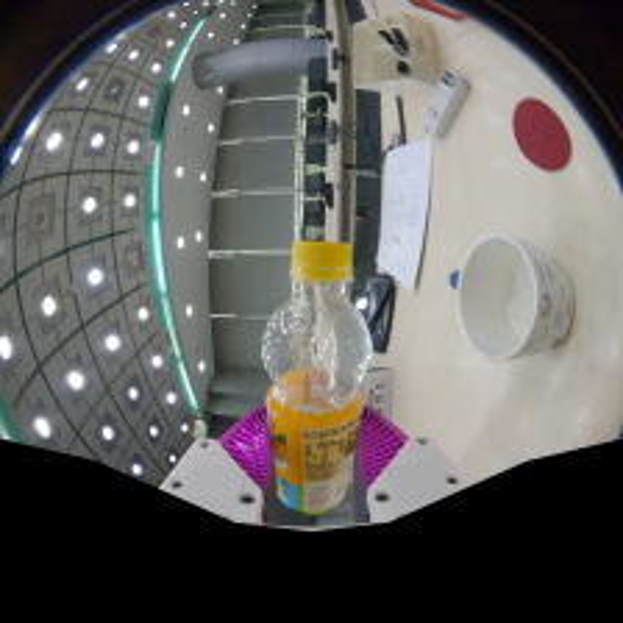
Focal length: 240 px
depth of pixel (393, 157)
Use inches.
17.8 in.
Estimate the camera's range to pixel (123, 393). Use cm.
202.6 cm.
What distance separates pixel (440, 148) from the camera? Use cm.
27.8 cm.
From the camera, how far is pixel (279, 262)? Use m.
5.054 m.
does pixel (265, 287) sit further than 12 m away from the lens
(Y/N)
N.
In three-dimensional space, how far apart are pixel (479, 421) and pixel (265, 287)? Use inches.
201.8 in.
